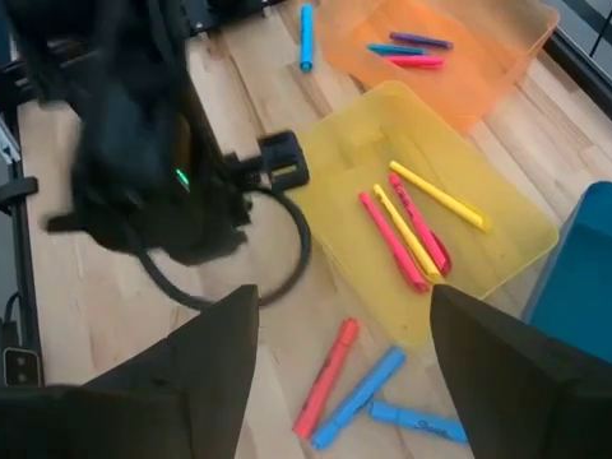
Q: Is the distance from the camera to pixel x=481, y=371 smaller than the distance from the camera to pixel x=383, y=63?
[1] No [2] Yes
A: [2] Yes
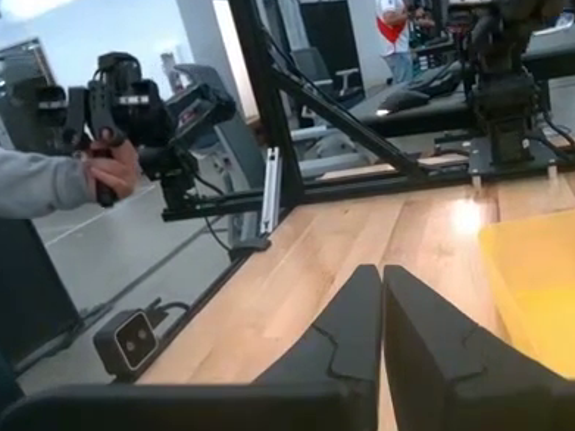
Q: Is the distance from the camera to pixel x=521, y=371 smaller than the distance from the camera to pixel x=49, y=30?
[1] No [2] Yes
A: [2] Yes
